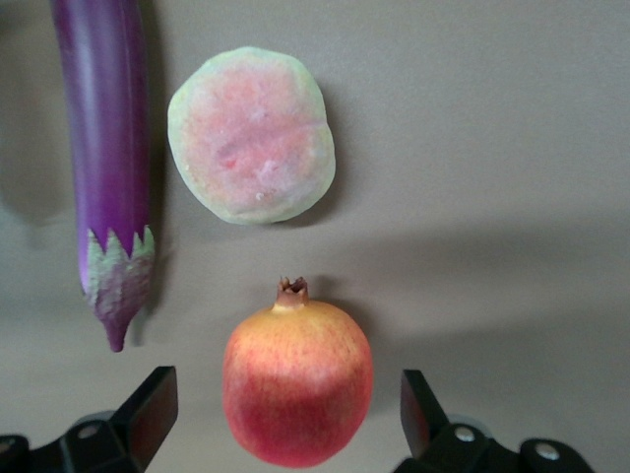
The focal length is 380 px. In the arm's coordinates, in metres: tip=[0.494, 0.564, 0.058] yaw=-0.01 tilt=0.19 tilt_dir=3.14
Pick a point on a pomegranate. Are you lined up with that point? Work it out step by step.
Pomegranate: pixel (297, 382)
Going straight down, the gripper lands at: (292, 376)
Offset right in the image: about 0.003 m
Offset up in the image: about 0.000 m
Image right, in the arm's axes = (cos(yaw), sin(yaw)) = (cos(-0.01), sin(-0.01)) = (1.000, -0.010)
Image up, in the arm's axes = (-sin(yaw), cos(yaw)) = (0.010, 1.000)
Move = offset right * image right + offset up * image up = 0.003 * (1.000, -0.010) + 0.000 * (0.010, 1.000) = (0.003, 0.000) m
Goal = tip + move = (0.494, 0.564) + (0.003, 0.000) = (0.497, 0.564) m
Distance to move = sqrt(0.003^2 + 0.000^2) = 0.003 m
Lined up (within 0.02 m)? 0.003 < 0.02, so yes
